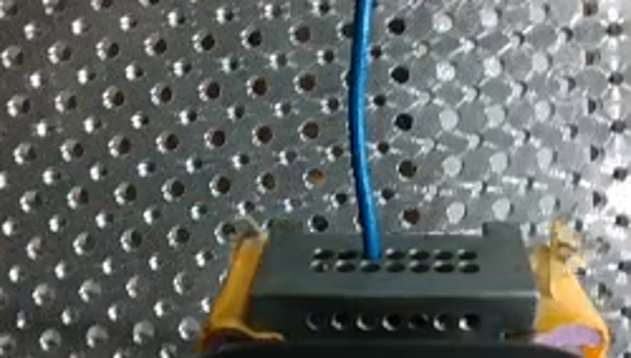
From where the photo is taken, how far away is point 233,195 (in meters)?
0.332

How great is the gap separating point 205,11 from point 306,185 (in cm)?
8.4

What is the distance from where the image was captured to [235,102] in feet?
1.083

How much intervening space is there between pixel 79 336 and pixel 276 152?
118mm

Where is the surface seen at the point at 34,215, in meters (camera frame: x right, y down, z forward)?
(-0.120, 0.016, 0.340)

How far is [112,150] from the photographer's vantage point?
13.23 inches

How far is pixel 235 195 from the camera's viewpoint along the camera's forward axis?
33.2 cm

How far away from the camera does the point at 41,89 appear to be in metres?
0.337

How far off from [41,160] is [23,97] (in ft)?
0.090

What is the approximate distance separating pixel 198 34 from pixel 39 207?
0.333 ft

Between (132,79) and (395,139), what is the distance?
0.374 ft

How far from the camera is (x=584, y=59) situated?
318 mm

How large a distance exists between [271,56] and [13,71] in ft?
0.355

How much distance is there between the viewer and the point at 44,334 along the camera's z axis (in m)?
0.342

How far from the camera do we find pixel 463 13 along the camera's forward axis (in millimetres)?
320

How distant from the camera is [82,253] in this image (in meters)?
0.339

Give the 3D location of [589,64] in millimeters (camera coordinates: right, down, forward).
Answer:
(117, -49, 318)

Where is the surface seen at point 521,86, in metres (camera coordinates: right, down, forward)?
(0.089, -0.040, 0.322)
